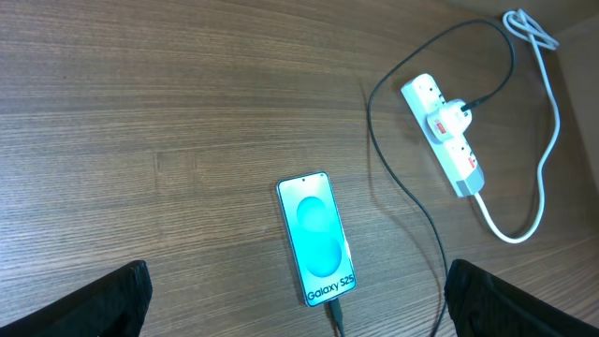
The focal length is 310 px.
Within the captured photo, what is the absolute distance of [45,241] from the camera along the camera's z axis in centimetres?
25.2

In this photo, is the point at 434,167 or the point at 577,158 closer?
the point at 434,167

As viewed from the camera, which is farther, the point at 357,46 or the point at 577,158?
the point at 577,158

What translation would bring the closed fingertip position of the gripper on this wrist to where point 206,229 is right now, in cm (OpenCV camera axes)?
(-9.5, 2.8, 21.6)

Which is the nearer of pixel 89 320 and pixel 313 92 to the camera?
pixel 89 320

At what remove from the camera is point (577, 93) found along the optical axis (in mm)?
763

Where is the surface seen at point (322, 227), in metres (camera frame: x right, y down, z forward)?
(0.027, 0.069, 0.362)

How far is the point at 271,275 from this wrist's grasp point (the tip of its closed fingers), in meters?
0.251

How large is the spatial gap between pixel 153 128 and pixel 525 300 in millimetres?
321

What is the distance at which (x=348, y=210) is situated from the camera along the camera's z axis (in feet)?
1.288

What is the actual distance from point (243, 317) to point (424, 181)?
1.062ft

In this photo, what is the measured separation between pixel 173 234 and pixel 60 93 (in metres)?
0.168

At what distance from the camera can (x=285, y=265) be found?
0.340 m

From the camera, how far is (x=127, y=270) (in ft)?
0.277

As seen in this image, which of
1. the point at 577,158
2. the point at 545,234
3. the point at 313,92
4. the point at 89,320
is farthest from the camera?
the point at 577,158

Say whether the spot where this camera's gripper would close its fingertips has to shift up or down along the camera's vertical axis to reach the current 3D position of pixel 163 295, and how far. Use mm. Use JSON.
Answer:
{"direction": "down", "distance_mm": 84}

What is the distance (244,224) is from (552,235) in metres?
0.630

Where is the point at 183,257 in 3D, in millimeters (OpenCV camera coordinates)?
(-114, 87, 296)

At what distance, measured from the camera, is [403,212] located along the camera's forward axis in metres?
0.435

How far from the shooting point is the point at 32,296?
0.241 metres

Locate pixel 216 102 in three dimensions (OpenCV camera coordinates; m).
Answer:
(-0.094, -0.076, 0.343)

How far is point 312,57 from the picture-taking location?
0.417 metres

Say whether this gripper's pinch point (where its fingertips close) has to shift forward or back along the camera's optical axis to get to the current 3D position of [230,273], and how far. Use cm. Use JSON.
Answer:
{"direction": "forward", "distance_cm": 21.7}

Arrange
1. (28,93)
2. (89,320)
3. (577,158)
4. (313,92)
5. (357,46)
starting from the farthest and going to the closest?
(577,158) → (357,46) → (313,92) → (28,93) → (89,320)

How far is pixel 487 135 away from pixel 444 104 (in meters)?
0.157

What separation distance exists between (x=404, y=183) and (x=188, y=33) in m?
0.348

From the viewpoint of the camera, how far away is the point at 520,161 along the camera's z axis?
23.65 inches
